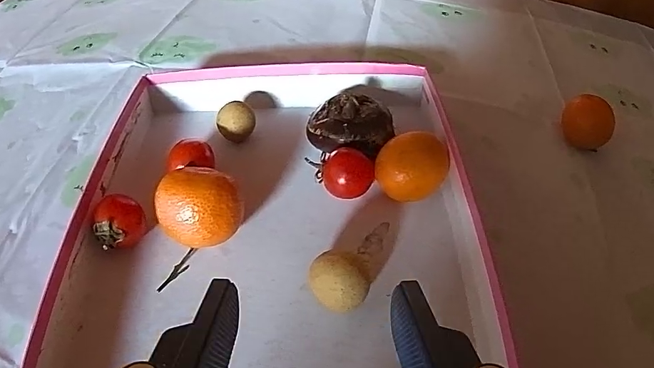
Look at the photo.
Does the large orange at (199, 204) measure wider than 2 centimeters across?
yes
the depth at the dark wrinkled fruit at (353, 120), in centimeters? Tell me briefly.
Its depth is about 23.5 centimeters.
Say the depth of the large orange at (199, 204). Use centimeters. Tell me briefly.
Close to 18.6 centimeters.
